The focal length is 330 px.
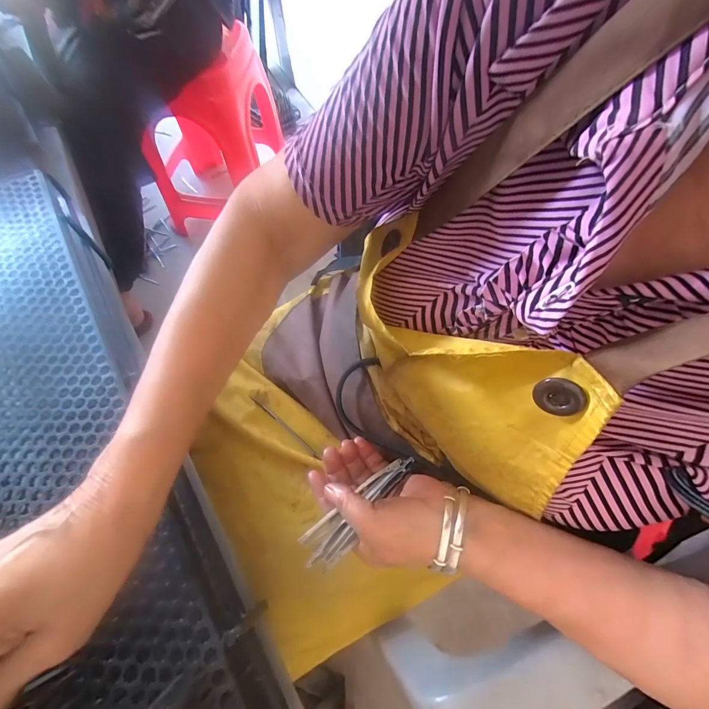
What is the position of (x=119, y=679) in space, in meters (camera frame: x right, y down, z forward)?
(-0.143, 0.198, 0.204)

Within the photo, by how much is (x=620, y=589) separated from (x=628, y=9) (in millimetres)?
284

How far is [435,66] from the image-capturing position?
160mm

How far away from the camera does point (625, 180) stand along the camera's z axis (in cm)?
12.1

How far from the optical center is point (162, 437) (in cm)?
19.3

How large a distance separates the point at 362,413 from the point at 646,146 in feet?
0.810

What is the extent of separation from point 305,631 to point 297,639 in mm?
10

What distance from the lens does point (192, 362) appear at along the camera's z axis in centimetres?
21.3

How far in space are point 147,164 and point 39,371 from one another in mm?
828

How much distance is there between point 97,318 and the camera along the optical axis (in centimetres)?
30.5

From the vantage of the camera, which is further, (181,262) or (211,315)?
(181,262)

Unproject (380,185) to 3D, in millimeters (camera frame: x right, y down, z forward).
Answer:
(16, -106, 209)

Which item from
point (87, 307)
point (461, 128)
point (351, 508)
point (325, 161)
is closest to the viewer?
point (461, 128)

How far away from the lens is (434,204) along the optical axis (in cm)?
22.4

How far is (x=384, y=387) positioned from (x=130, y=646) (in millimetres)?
242

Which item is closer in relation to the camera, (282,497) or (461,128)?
(461,128)

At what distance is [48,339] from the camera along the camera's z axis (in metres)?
0.296

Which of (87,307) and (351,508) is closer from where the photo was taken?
(351,508)

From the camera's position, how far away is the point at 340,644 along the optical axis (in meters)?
0.332

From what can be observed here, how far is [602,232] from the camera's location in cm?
12.9

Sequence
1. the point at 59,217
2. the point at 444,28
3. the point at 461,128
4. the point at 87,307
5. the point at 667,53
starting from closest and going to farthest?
the point at 667,53
the point at 444,28
the point at 461,128
the point at 87,307
the point at 59,217

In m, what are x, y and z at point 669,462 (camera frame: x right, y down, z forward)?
(0.171, 0.059, 0.182)

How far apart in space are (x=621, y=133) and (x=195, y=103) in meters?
0.892
